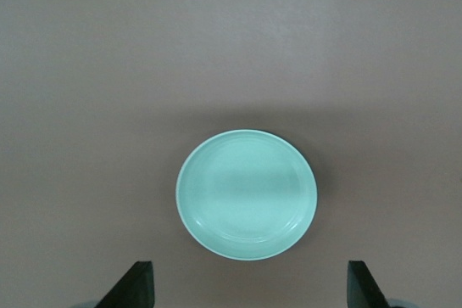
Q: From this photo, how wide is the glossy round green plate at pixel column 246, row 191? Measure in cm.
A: It's about 19.7 cm across.
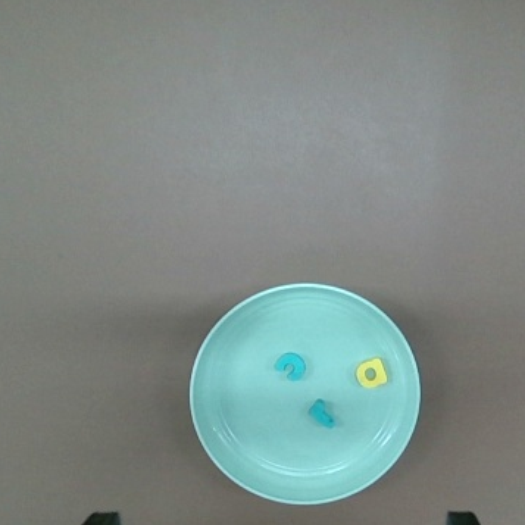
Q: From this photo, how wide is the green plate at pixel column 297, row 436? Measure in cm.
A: It's about 19.7 cm across.
